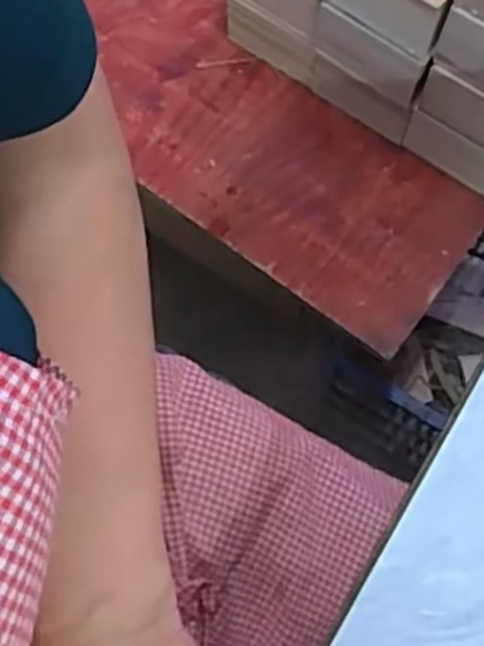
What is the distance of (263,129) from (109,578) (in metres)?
0.480

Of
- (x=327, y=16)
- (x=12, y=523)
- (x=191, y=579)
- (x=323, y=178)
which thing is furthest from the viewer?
(x=323, y=178)

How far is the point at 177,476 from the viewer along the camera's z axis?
0.421 meters

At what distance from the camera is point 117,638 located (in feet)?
1.000

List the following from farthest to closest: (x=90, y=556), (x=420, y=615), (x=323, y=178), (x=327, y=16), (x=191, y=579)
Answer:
(x=323, y=178), (x=327, y=16), (x=191, y=579), (x=420, y=615), (x=90, y=556)

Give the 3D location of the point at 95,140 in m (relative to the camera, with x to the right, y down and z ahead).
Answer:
(-0.052, -0.066, 0.275)

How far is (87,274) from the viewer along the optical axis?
0.980ft

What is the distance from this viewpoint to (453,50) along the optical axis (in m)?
0.550

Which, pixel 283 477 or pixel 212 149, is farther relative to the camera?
pixel 212 149

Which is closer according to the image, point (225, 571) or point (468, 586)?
point (468, 586)

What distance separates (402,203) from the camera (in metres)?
0.676

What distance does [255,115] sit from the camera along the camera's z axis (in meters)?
0.703

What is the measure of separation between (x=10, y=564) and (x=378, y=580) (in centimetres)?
21.3

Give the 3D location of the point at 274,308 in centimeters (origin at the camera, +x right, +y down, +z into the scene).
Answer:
(4.6, -2.2, 108.7)

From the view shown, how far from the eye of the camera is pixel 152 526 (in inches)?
12.34

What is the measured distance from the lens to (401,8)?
53.8cm

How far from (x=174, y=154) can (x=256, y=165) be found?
0.075 meters

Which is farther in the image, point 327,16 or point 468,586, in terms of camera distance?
point 327,16

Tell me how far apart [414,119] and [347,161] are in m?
0.073

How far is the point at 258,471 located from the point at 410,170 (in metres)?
0.359

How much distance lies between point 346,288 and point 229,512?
0.268 metres

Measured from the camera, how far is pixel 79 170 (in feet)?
0.918

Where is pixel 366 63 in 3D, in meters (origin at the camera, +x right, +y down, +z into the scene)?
(0.103, -0.216, 0.611)
